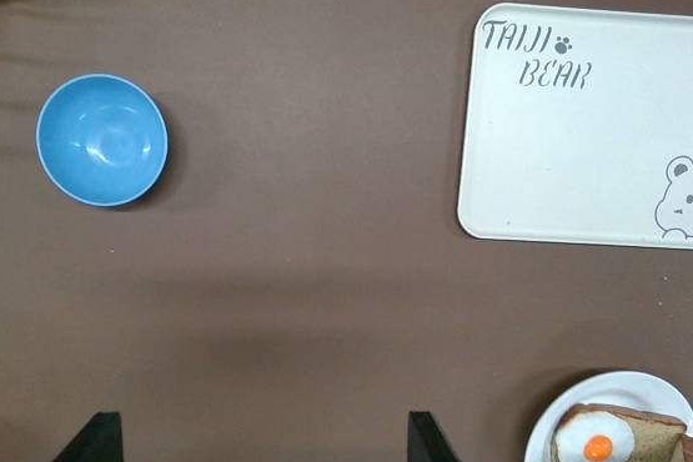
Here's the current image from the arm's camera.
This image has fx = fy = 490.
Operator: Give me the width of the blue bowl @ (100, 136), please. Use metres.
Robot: 0.13 metres
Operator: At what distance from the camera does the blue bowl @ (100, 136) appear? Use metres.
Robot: 0.53 metres
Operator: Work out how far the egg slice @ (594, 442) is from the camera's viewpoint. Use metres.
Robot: 0.58 metres
